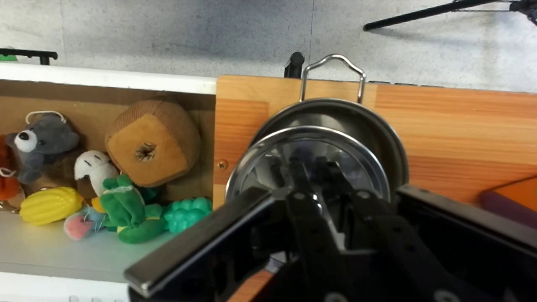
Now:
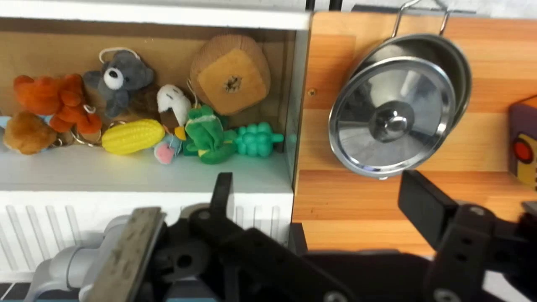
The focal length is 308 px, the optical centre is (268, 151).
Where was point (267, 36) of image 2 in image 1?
[202, 103]
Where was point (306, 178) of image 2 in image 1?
hidden
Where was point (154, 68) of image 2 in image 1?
[82, 133]
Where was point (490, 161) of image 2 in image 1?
hidden
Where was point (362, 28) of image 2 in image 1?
[275, 94]
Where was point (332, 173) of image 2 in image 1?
hidden
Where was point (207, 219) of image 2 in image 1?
on the gripper
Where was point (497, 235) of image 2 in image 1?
on the gripper
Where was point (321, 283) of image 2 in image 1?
on the gripper
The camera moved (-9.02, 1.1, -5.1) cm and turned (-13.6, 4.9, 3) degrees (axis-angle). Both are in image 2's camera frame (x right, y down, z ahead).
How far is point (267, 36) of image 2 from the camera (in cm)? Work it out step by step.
In image 1: (202, 103)
Lens distortion: small
Without the rotation = (202, 103) rotated by (13.6, -4.9, -3) degrees = (163, 26)
Disparity in x = 163 - 267 = -104 px
Pixels from centre = 163 - 268 = -105 px
Depth = (focal length * move right - pixels from centre * move ahead) / disparity = (308 * (-9.02) - (-105) * (-5.1)) / (-104) = (-2778.16 - 535.5) / (-104) = -3313.66 / (-104) = 31.9 cm
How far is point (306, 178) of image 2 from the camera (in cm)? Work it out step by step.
In image 1: hidden, so can't triangulate
Depth by eye: about 30.3 cm
